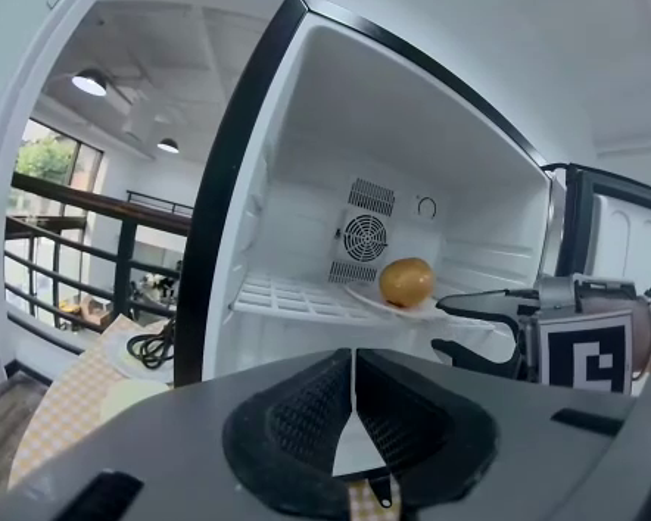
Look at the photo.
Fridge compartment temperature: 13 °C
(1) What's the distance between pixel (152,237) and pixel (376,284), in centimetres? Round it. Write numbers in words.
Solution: four hundred eighty-seven centimetres
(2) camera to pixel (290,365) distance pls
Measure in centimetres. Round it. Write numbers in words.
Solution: nine centimetres
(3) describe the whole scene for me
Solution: The camera looks into an open white fridge compartment with a yellow-brown round item on a plate, in front of a vent on the back wall. A second gripper with a black and white square marker reaches in from the right. On the left are a checkered tablecloth with a dark cable on a white plate, a black railing and windows.
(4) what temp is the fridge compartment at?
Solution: 13 °C
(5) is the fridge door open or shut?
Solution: The fridge door is open.
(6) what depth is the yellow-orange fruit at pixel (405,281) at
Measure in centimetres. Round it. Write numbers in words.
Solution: twenty-six centimetres
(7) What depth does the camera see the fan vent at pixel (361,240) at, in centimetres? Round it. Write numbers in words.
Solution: thirty-eight centimetres
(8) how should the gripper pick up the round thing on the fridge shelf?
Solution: Close gently around its sides and lift it straight up so it doesn't bruise or drag the plate.
